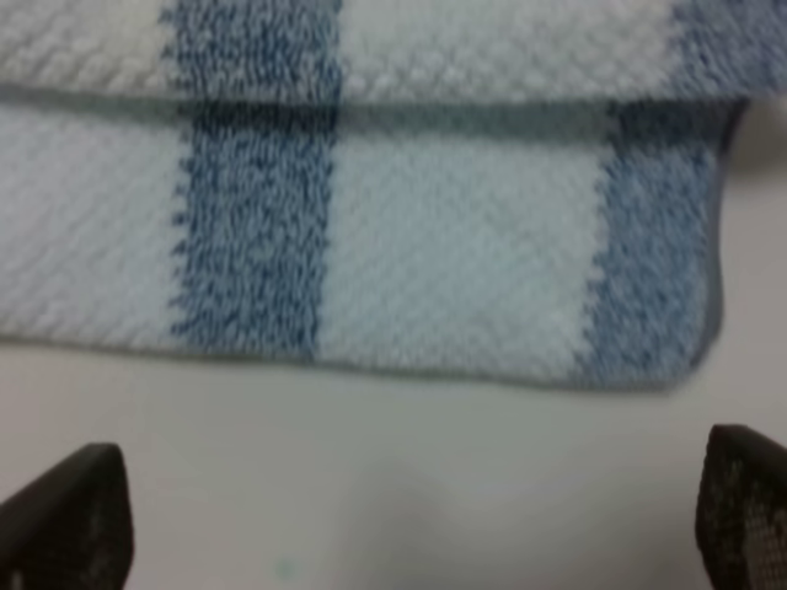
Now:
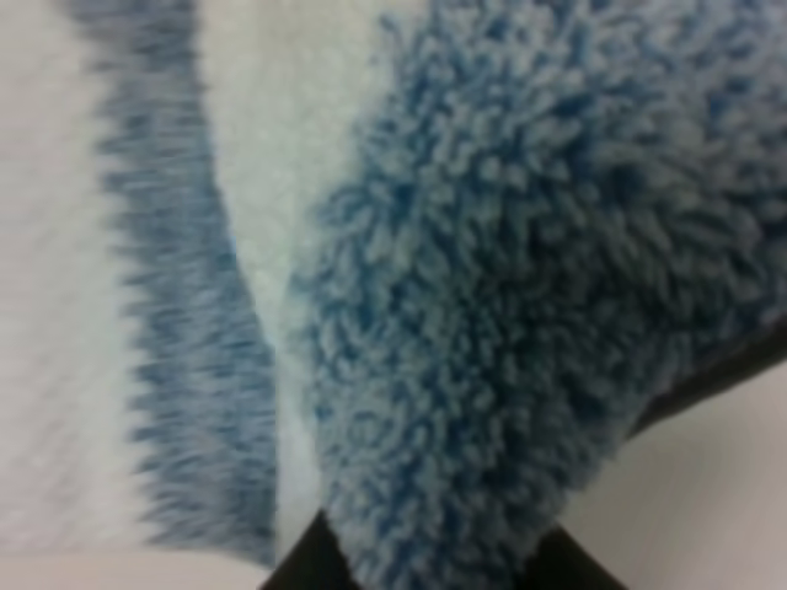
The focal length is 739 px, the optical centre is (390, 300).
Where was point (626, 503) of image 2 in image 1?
out of view
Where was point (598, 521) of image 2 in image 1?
out of view
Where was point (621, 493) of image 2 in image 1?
out of view
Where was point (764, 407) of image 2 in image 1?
out of view
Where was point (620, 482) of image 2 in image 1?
out of view
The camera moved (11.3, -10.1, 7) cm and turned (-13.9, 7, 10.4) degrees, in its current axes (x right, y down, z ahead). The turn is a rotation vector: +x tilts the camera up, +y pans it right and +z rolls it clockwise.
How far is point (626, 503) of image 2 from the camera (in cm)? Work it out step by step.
Match in image 1: out of view, so can't triangulate
Depth ≈ 29.5 cm
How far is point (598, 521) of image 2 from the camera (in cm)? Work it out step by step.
Match in image 1: out of view, so can't triangulate
Depth ≈ 29.5 cm
